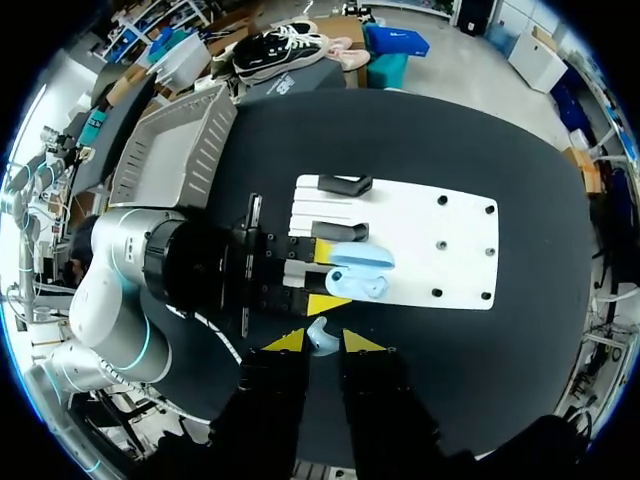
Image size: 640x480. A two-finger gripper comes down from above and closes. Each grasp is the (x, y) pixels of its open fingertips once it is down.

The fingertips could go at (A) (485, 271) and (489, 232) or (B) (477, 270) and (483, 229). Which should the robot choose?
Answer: A

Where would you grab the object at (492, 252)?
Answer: [[489, 263], [490, 241]]

